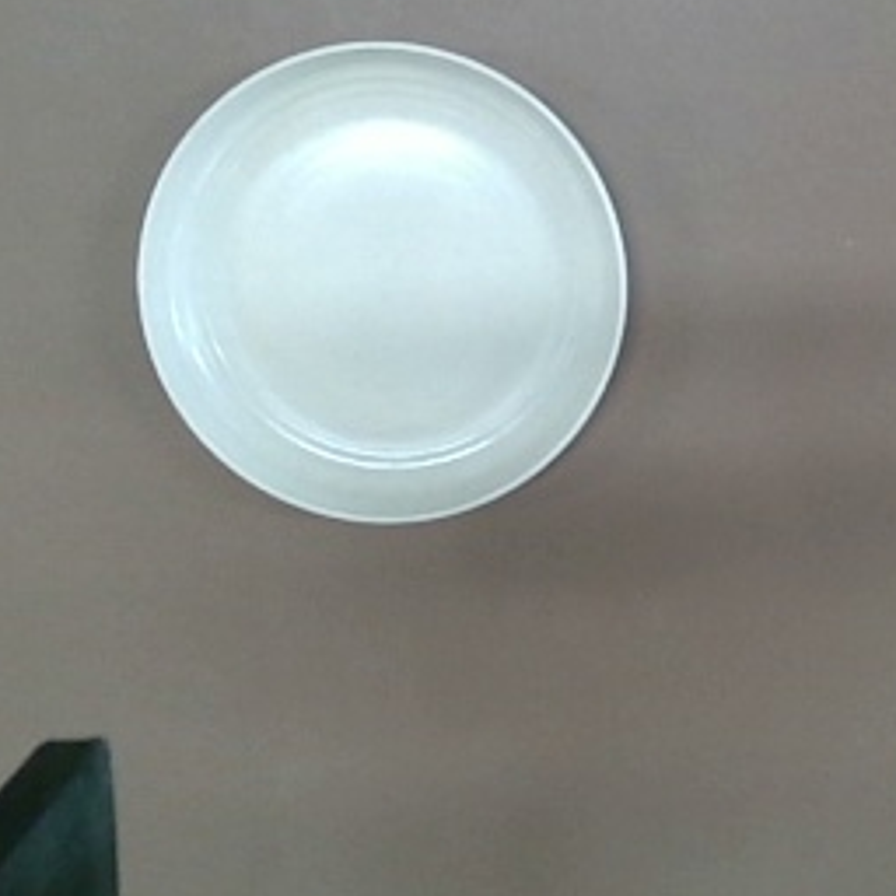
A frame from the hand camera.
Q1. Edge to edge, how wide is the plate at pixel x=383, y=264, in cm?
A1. Measured across, the plate at pixel x=383, y=264 comes to 19.8 centimeters.

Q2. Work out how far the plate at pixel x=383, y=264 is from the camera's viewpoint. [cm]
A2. From the viewpoint of this photo, the plate at pixel x=383, y=264 is 57.0 centimeters away.

